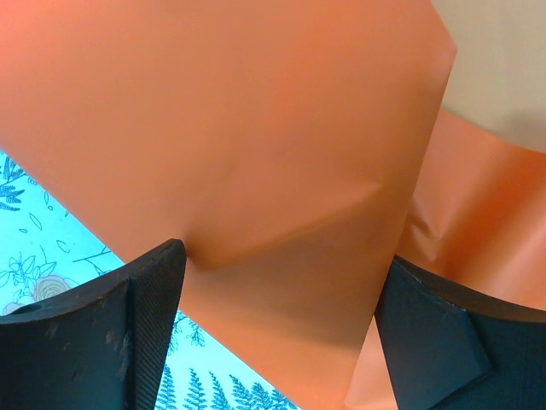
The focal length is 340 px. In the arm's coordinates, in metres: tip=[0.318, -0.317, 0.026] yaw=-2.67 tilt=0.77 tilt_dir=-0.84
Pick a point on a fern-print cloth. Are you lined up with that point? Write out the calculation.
Fern-print cloth: pixel (49, 254)
Where the gripper would land if it went straight down: (272, 247)
Error right in the picture ≈ -0.152 m
Error up in the picture ≈ -0.020 m
Picture right, in the arm's axes = (cos(yaw), sin(yaw)) = (cos(-2.67), sin(-2.67)) = (-0.891, -0.454)
Picture up, in the arm's axes = (-sin(yaw), cos(yaw)) = (0.454, -0.891)
Move = error right × picture right + error up × picture up = -0.152 × (-0.891, -0.454) + (-0.020) × (0.454, -0.891) = (0.126, 0.087) m
New position = tip + move = (0.318, -0.317) + (0.126, 0.087) = (0.444, -0.230) m
Distance to move = √(0.126² + 0.087²) = 0.153 m
Lined up (within 0.02 m)? 0.153 ≥ 0.02, so no
